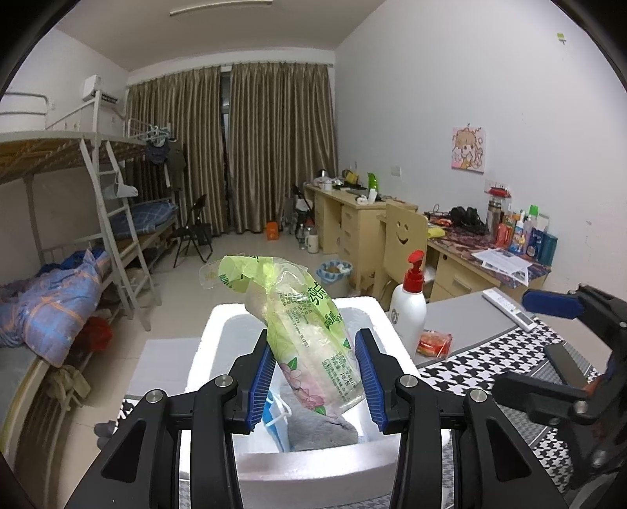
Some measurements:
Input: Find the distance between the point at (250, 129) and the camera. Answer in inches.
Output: 116.5
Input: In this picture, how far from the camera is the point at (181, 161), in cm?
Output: 278.5
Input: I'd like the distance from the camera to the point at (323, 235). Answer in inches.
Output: 106.7
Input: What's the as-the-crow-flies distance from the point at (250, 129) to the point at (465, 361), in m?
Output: 3.632
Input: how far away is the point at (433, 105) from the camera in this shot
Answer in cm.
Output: 134.7
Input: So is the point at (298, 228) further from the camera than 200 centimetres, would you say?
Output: yes
